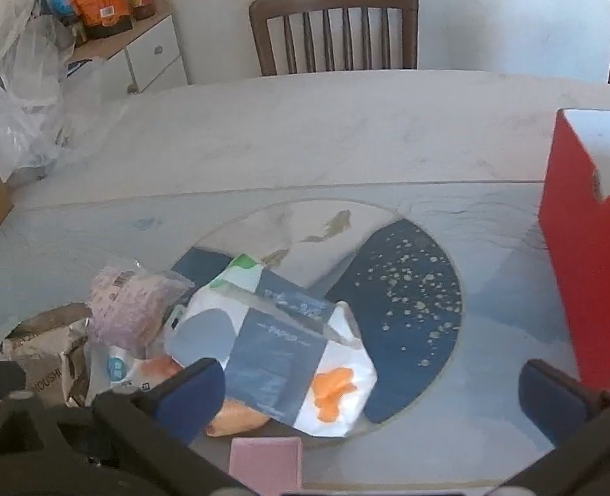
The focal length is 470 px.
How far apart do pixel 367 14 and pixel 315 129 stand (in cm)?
79.7

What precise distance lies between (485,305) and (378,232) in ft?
0.384

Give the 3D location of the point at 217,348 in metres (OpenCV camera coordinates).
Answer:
(-0.047, 0.052, 0.244)

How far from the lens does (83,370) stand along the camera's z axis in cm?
30.0

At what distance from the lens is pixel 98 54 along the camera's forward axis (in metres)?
1.008

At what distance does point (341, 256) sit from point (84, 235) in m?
0.284

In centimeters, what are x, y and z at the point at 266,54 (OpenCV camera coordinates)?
(-12.1, -53.8, 124.8)

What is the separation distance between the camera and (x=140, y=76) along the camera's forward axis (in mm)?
1115

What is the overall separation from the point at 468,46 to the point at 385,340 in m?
1.161

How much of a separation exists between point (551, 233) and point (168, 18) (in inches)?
48.96

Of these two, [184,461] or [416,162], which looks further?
[416,162]

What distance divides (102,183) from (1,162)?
0.169 metres

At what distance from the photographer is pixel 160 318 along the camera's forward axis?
342 millimetres

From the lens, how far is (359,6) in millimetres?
1134

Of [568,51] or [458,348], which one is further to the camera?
[568,51]

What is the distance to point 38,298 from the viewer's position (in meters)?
0.411

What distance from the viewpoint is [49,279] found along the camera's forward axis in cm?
43.0

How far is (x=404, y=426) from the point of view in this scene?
10.51 inches

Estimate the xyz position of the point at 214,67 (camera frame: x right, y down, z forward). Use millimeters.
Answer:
(-290, -551, 1370)

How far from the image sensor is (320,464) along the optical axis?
25.8cm

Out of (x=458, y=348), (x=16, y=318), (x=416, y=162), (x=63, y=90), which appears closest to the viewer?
(x=458, y=348)

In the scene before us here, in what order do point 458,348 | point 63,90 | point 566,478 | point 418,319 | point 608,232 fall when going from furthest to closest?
point 63,90 → point 418,319 → point 458,348 → point 608,232 → point 566,478

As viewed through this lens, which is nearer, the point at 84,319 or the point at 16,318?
the point at 84,319
